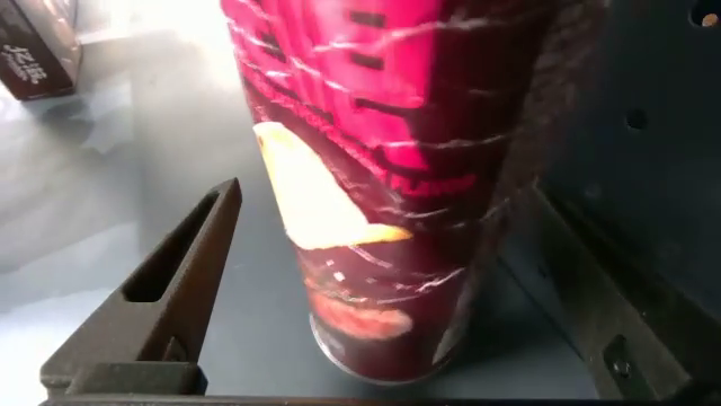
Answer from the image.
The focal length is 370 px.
Question: 0.1 meters — is the spot at pixel (154, 89) closer than that to the camera?
Answer: Nope

Question: How far does the camera sit from the spot at pixel (525, 318)?
Answer: About 0.154 meters

Question: From where the camera sits, does the spot at pixel (503, 161) lie nearer than the spot at pixel (49, 326)?
Answer: Yep

Question: Tell me the distance from the camera to the spot at pixel (617, 335).
Answer: About 0.078 meters

Question: Which has the larger distance to the camera, the spot at pixel (632, 192) or the spot at pixel (53, 363)?
Answer: The spot at pixel (632, 192)

Question: What is the true 3D distance from the spot at pixel (154, 89) to the spot at pixel (617, 335)?
Answer: About 0.326 meters

